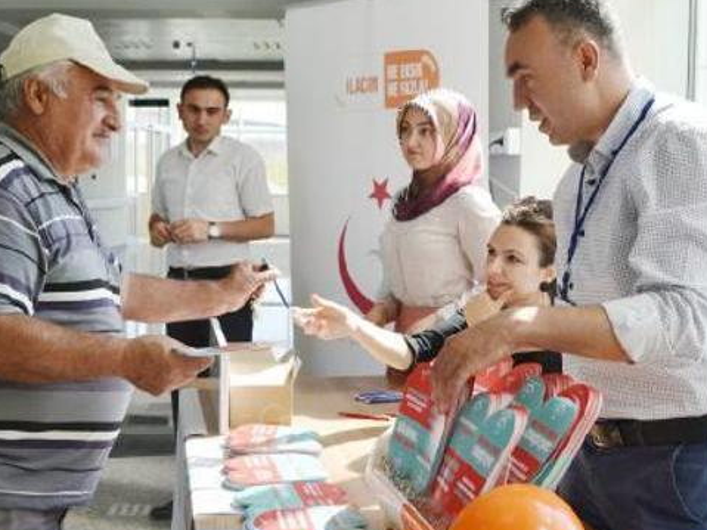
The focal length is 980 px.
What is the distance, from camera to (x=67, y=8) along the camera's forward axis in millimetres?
10183

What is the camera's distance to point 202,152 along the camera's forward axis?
4184 millimetres

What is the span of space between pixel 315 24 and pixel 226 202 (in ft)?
2.79

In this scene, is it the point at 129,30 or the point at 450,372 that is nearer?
the point at 450,372

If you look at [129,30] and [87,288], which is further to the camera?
[129,30]

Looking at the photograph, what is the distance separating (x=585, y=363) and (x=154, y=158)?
1439 centimetres

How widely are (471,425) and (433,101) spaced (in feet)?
5.19

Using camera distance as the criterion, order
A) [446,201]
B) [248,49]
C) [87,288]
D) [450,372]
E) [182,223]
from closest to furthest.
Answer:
[450,372], [87,288], [446,201], [182,223], [248,49]

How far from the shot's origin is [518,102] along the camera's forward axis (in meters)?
1.55

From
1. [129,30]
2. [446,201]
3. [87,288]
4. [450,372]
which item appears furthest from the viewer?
[129,30]

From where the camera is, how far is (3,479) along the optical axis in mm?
1492

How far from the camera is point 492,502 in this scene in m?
1.11

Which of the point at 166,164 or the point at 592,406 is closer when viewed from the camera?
the point at 592,406

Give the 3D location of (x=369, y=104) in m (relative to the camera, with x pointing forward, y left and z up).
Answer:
(4.06, -0.07, 0.66)

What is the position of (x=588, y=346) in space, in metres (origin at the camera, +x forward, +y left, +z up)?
(1.26, -0.30, -0.10)

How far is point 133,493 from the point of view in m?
4.19

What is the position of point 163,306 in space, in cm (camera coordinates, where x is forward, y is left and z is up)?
(208, 41, -9)

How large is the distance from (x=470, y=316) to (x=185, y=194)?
2184mm

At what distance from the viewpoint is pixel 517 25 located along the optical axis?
1486mm

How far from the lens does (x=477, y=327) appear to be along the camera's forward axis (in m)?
1.23

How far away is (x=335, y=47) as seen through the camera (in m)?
4.12

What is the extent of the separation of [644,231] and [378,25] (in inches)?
112

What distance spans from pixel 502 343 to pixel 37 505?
0.80 meters
